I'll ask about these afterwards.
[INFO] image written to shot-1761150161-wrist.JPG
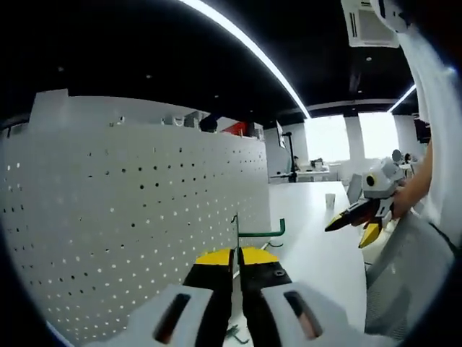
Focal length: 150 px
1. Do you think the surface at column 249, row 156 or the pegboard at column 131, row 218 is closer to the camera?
Closer: the pegboard at column 131, row 218
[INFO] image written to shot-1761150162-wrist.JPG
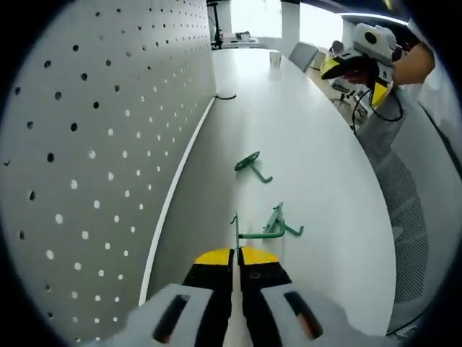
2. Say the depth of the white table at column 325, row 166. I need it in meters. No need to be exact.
Roughly 0.2 m from the viewpoint.
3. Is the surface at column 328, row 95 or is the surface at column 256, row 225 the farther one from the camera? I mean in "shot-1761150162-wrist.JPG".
The farther one is the surface at column 328, row 95.
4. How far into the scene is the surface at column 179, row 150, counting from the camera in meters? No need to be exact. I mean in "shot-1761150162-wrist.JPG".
0.2 m or so.
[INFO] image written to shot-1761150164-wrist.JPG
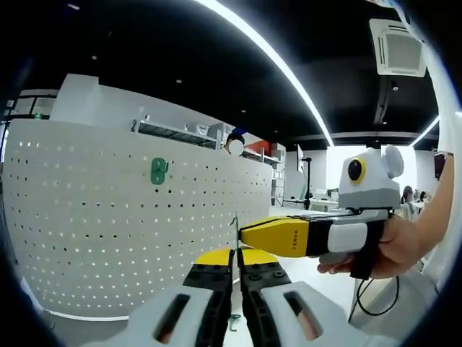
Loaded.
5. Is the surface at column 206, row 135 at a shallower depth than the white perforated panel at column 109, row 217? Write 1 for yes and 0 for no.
0
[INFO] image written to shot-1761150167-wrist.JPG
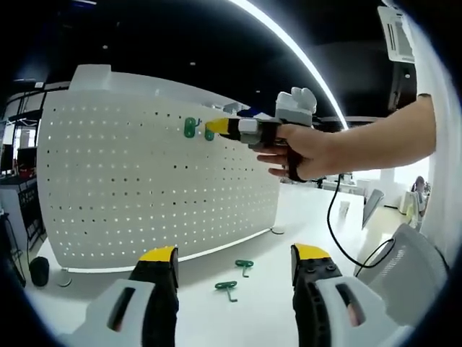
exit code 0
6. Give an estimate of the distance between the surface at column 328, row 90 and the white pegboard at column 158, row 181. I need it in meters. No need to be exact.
That's roughly 3.3 m.
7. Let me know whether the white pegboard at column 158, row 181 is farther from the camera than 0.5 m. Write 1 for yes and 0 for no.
0
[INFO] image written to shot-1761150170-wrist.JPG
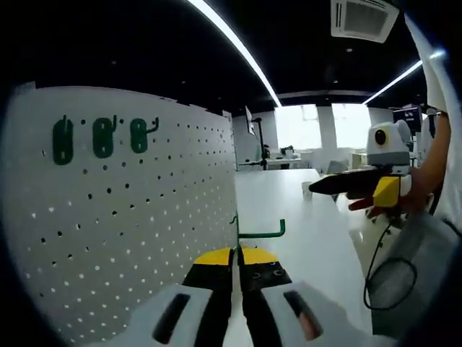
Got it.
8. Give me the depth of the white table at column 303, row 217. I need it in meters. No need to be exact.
Depth: 0.6 m.
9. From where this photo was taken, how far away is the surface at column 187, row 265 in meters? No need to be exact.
Estimated at 0.2 m.
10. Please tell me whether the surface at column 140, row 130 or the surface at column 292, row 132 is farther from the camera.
The surface at column 292, row 132, I'd say.
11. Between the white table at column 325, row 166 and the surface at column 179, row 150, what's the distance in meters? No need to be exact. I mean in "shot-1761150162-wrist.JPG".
0.2 m or so.
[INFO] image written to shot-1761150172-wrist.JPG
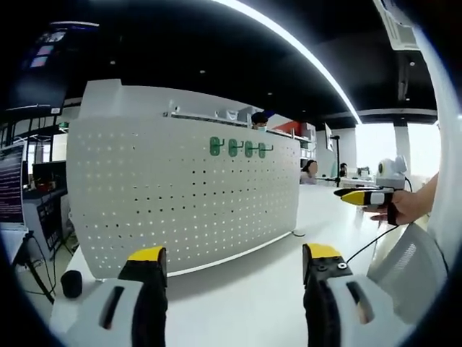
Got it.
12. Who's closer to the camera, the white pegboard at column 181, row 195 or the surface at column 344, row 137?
It's the white pegboard at column 181, row 195.
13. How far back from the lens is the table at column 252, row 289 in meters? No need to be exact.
That's 0.3 m.
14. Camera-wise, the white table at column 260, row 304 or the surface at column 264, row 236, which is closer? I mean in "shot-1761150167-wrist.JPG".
The closer one is the white table at column 260, row 304.
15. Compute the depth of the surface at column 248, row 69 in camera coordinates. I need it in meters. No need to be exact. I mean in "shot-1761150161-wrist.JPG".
About 2.4 m from the camera.
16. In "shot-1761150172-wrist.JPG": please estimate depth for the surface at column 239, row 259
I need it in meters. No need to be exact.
Estimated at 0.4 m.
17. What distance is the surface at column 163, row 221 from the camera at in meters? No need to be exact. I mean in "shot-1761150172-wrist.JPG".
0.3 m.
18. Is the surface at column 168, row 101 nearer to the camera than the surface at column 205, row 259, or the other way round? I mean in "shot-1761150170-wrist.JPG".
The surface at column 205, row 259, it seems.
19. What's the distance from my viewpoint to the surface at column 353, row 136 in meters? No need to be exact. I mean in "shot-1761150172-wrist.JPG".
3.8 m or so.
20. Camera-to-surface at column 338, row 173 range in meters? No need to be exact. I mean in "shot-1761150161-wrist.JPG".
About 4.3 m from the camera.
